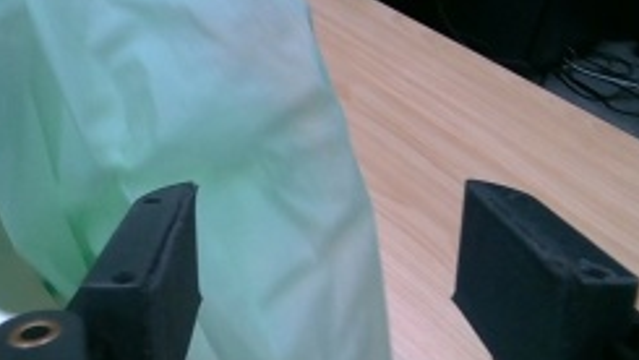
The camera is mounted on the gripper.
pixel (14, 139) depth from viewpoint ... 7.5in
depth to pixel (61, 358) ... 2.3in
far object pixel (611, 108) vs pixel (429, 335) ... pixel (611, 108)
camera depth of pixel (522, 254) ... 3.2in
d(pixel (611, 108), pixel (413, 259)) ... 66.2in
farther from lens, pixel (413, 259) or pixel (374, 45) ... pixel (374, 45)
